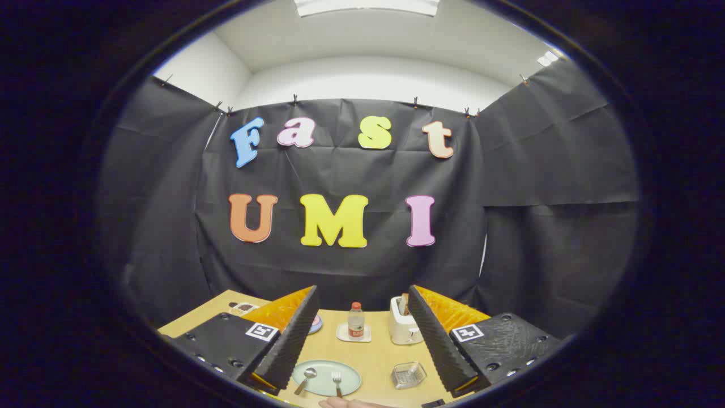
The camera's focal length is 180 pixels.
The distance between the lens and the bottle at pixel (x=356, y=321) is 50.4 centimeters.
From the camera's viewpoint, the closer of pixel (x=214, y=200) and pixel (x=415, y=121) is pixel (x=214, y=200).
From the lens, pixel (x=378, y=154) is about 100.8 centimeters away.
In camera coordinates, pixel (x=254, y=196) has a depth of 91.1 centimeters.
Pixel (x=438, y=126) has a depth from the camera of 104.6 centimeters.
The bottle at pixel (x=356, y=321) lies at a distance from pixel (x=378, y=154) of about 94.3 centimeters.
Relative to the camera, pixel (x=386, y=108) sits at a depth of 107.2 centimeters.
